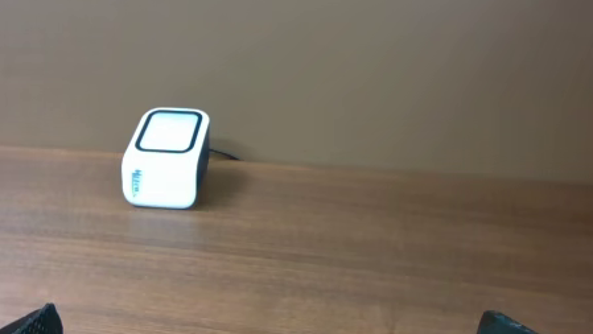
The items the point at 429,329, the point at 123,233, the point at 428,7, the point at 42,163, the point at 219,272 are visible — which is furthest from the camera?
the point at 42,163

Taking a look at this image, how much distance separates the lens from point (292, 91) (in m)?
0.599

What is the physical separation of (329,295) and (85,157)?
17.20 inches

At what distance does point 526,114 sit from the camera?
0.598 metres

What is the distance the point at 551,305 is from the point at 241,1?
0.477m

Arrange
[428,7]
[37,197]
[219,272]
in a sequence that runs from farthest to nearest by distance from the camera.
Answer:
[428,7] > [37,197] > [219,272]

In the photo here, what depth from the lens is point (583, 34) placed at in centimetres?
55.3

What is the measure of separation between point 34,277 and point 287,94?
379mm

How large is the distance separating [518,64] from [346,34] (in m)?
0.224

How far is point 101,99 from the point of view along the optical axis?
61.5 cm

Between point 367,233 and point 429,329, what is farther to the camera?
point 367,233

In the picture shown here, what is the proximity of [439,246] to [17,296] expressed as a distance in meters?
0.410

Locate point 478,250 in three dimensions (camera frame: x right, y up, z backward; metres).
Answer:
(0.192, -0.088, -0.464)

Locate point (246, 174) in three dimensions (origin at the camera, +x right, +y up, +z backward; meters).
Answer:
(-0.071, -0.011, -0.597)

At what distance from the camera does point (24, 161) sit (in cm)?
59.9

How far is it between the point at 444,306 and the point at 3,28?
2.158ft

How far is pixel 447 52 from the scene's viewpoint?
56.8cm

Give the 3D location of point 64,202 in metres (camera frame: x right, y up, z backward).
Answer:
(-0.283, -0.043, -0.501)

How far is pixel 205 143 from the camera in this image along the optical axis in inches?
20.80

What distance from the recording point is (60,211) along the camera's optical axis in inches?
18.96

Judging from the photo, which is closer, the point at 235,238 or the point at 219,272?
the point at 219,272

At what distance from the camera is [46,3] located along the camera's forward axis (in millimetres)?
560

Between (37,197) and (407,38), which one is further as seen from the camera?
(407,38)
